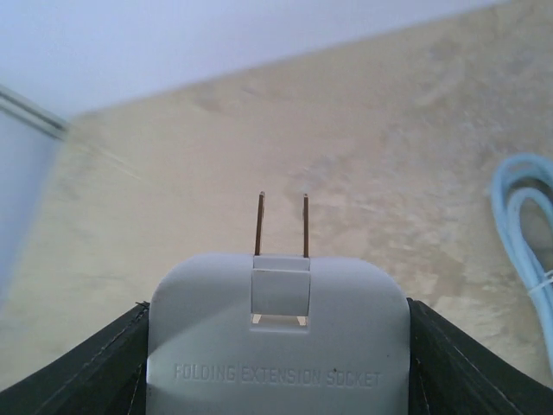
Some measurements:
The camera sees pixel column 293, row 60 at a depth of 40.3 centimeters.
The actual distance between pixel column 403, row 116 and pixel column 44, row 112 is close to 58.7 centimeters.
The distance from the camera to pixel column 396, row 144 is 30.8 centimeters.
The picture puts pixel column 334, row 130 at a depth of 34.2 centimeters.
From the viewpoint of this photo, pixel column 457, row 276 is 25.0 centimeters away.
